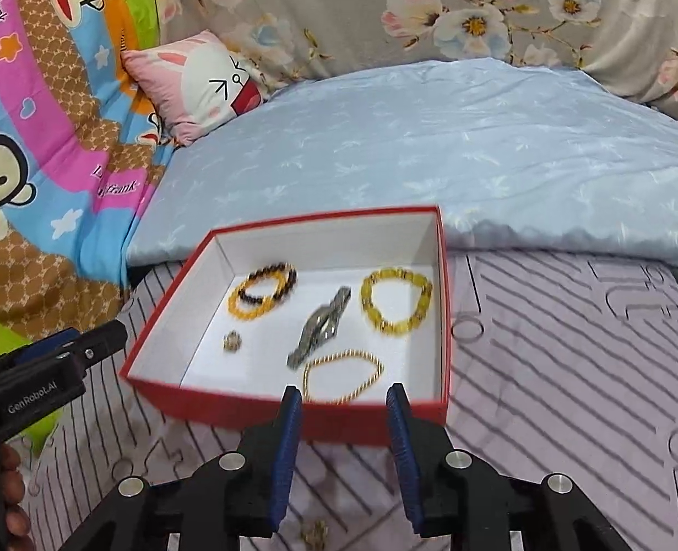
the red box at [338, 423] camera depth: 177 millimetres.
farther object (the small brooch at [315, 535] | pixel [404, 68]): Pixel [404, 68].
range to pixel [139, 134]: 654 millimetres.
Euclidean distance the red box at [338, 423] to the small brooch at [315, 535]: 74 millimetres.
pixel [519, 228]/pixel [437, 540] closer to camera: Pixel [437, 540].
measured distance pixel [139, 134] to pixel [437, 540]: 879 millimetres.
